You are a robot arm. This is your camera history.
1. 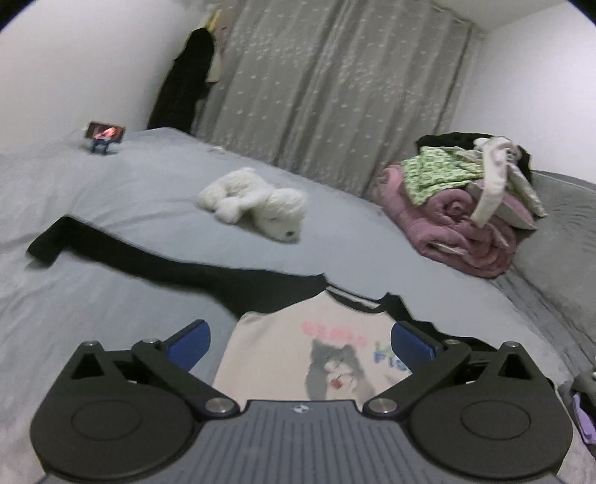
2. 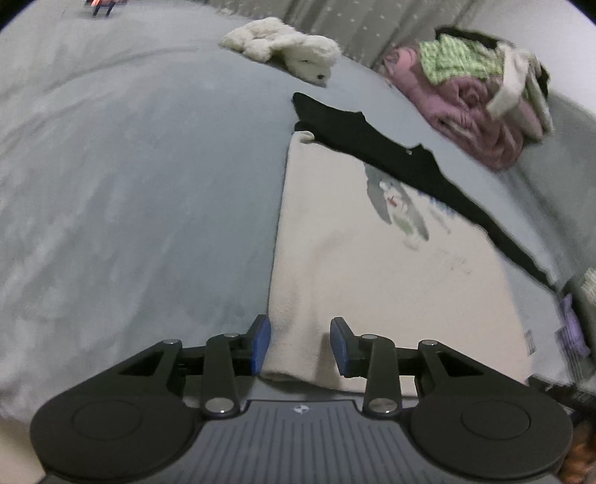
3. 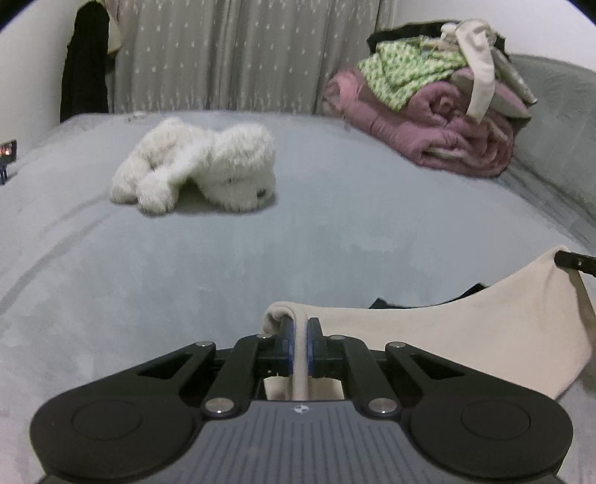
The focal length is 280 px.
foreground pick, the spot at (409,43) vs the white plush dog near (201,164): the white plush dog near (201,164)
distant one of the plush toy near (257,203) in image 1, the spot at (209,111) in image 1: the spot at (209,111) in image 1
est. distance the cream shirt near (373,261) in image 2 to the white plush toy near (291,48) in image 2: 0.51 m
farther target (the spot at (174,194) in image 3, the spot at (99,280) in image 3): the spot at (174,194) in image 3
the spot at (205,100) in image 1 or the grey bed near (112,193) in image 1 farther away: the spot at (205,100) in image 1
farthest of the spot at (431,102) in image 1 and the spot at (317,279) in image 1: the spot at (431,102) in image 1
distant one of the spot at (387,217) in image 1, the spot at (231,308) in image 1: the spot at (387,217) in image 1
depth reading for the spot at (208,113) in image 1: 2.25 m
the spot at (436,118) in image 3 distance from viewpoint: 0.72 m
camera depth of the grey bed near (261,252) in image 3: 0.31 m
